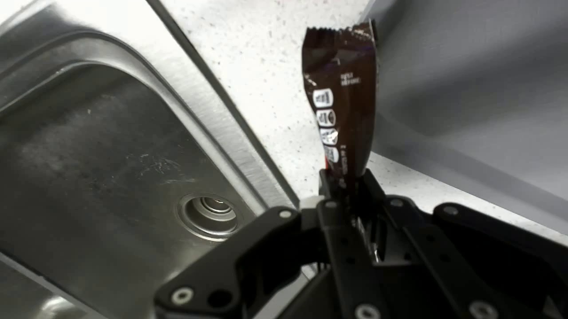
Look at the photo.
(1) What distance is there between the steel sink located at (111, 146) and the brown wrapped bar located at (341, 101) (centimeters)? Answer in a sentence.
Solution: In the real scene, the steel sink located at (111, 146) and the brown wrapped bar located at (341, 101) are separated by 39.4 centimeters, point to point.
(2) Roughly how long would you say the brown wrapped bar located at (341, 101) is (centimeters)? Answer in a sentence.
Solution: A ruler laid along the brown wrapped bar located at (341, 101) would read about 6.4 centimeters.
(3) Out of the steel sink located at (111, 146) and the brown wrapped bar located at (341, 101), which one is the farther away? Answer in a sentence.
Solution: Comparing the steel sink located at (111, 146) with the brown wrapped bar located at (341, 101), the object at greater depth is the steel sink.
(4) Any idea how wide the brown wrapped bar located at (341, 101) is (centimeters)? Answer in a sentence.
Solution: The span of the brown wrapped bar located at (341, 101) from edge to edge is 2.6 centimeters.
